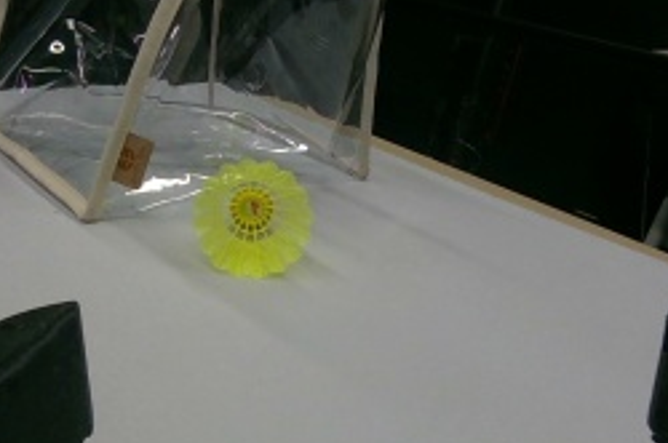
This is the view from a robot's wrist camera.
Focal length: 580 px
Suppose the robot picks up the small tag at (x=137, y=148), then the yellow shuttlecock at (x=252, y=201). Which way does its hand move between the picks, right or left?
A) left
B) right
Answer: B
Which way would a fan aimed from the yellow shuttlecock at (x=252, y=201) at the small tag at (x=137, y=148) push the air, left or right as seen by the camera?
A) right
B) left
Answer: B
